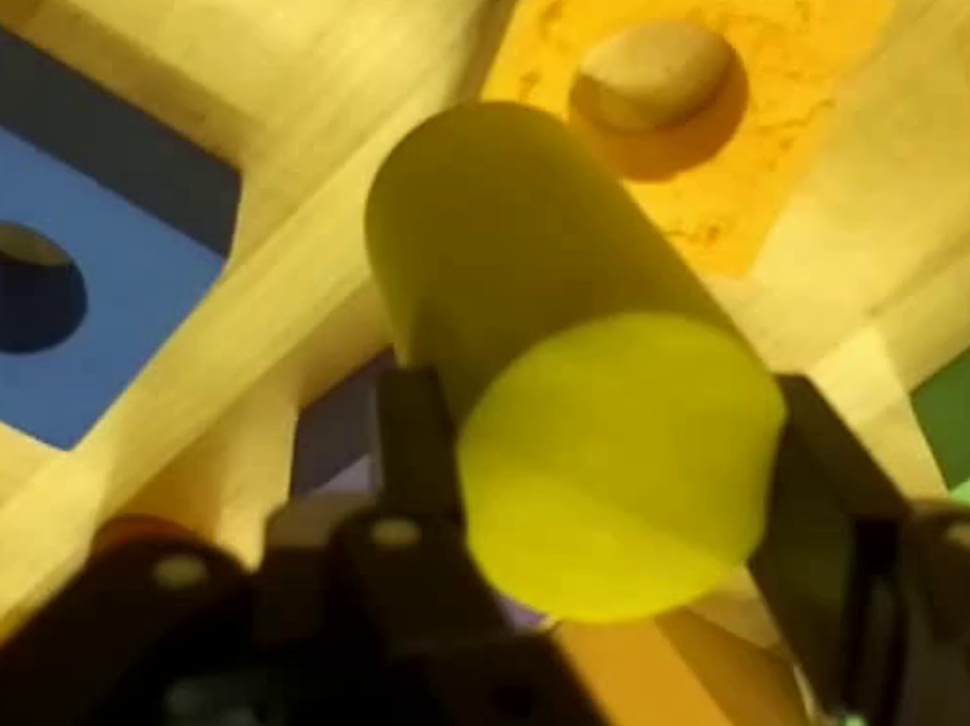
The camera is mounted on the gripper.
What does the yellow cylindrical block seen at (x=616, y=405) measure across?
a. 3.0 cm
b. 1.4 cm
a
